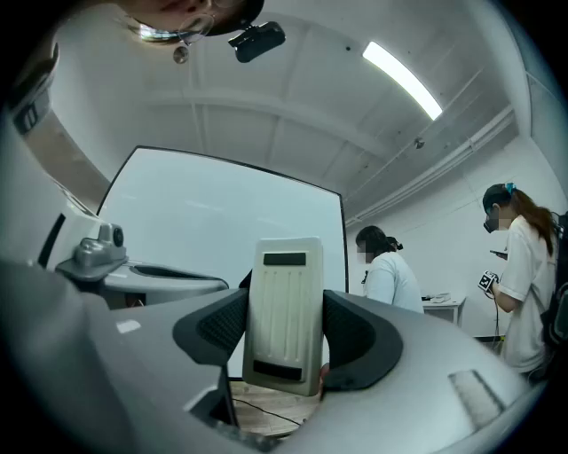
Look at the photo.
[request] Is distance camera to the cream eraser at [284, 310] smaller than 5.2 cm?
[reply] no
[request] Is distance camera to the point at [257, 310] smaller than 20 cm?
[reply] yes
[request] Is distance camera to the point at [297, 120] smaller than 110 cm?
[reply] no
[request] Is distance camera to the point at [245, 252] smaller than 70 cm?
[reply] yes
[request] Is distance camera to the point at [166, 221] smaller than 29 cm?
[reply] no
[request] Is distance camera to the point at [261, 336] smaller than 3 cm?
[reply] no
